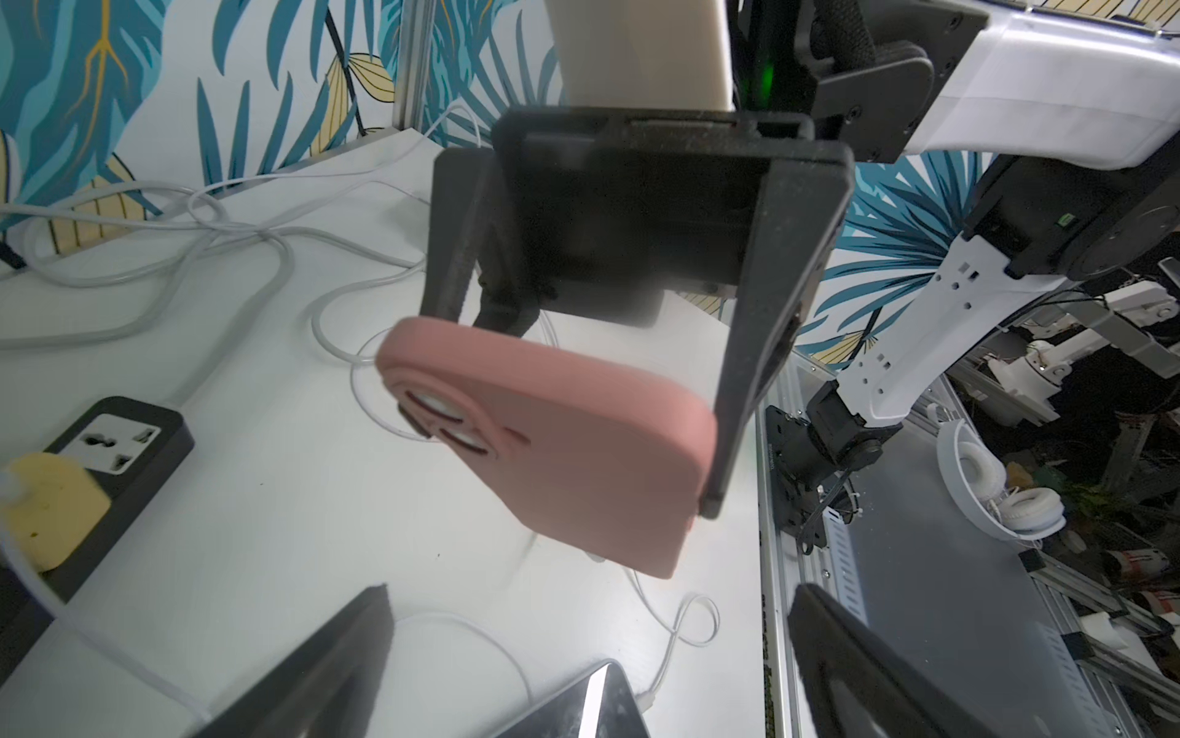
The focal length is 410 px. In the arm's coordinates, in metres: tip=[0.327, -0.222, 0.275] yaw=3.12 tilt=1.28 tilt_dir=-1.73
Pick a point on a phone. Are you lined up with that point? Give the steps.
Phone: at (584, 436)
Spot straight below the gripper: (428, 732)
Offset right in the image ≈ -0.016 m (measured parallel to the ground, though from here the point appears right of the landing spot)
Offset up in the image ≈ 0.017 m
Image right, in the arm's axes = (cos(yaw), sin(yaw)) = (cos(3.12), sin(3.12)) = (-1.000, 0.022)
Image up, in the arm's axes = (-sin(yaw), cos(yaw)) = (-0.022, -1.000)
Move = offset right * image right + offset up * image up = -0.016 * (-1.000, 0.022) + 0.017 * (-0.022, -1.000) = (0.016, -0.017) m
Target = tip + move = (0.327, -0.222) + (0.016, -0.017) = (0.343, -0.239) m
Length of the move = sqrt(0.016^2 + (-0.017)^2) = 0.023 m
Lined up (within 0.02 m)? 0.023 >= 0.02, so no
